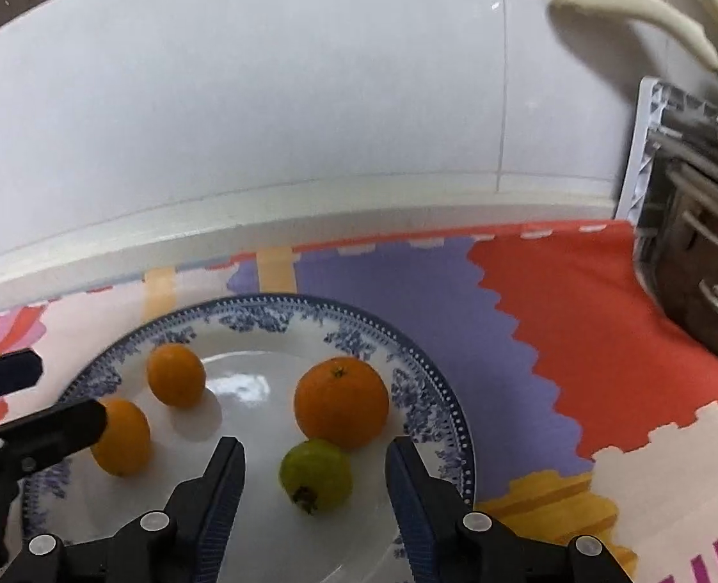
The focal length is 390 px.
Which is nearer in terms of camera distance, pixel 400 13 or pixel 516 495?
pixel 516 495

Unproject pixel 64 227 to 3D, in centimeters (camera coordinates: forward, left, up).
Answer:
(24.8, 23.0, 5.9)

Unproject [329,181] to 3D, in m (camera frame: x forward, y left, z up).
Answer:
(0.275, 0.019, 0.079)

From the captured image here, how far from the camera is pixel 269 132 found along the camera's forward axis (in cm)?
24.7

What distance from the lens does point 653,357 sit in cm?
20.4

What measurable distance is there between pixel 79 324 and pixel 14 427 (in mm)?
197

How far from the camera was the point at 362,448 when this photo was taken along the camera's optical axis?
6.39 inches

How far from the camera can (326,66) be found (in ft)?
0.74

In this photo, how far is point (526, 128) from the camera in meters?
0.27

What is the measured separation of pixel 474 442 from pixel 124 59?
0.997ft

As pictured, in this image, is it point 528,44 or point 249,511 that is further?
point 528,44

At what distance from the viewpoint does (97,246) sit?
254 mm

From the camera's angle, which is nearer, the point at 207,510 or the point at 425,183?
the point at 207,510

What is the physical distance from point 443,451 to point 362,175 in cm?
19.6

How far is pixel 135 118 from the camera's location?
21.8cm

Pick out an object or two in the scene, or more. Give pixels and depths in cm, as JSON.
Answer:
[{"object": "plate", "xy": [438, 413], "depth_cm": 16.9}]

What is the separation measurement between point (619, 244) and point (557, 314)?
0.364ft

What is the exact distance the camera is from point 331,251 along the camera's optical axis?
0.913ft
